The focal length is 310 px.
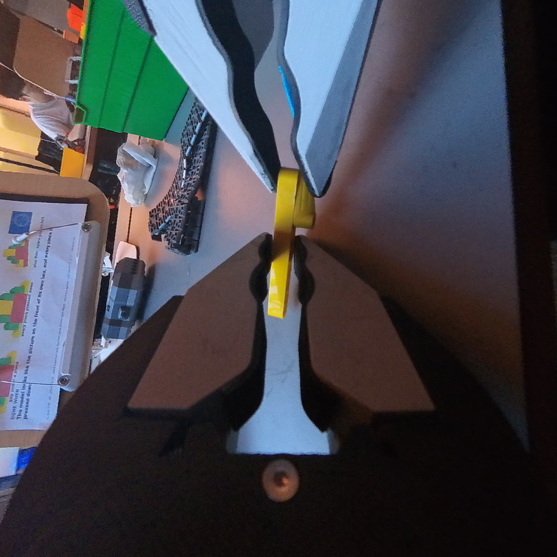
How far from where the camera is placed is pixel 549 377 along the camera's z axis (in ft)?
0.255

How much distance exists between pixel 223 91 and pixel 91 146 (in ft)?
6.441

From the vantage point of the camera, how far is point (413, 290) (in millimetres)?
105

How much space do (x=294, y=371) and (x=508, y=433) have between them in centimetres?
10.0

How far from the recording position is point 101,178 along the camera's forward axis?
6.337ft

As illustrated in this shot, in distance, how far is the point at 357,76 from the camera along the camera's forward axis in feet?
0.272

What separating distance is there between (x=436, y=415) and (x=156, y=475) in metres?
0.054

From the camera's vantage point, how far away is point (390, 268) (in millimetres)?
113

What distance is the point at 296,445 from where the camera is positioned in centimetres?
14.6

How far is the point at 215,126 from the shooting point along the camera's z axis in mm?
269

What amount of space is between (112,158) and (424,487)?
232.7cm

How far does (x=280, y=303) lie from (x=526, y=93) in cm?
11.4

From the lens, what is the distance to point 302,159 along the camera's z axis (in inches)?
4.03

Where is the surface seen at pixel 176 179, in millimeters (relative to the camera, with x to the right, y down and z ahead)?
(-107, -107, 322)

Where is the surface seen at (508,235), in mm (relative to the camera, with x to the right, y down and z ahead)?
(64, -12, 83)

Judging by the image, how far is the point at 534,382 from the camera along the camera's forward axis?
78 millimetres

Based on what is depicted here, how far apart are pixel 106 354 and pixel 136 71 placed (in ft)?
1.474

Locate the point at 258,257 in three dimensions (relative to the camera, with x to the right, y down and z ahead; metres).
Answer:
(-0.007, -0.008, 0.112)
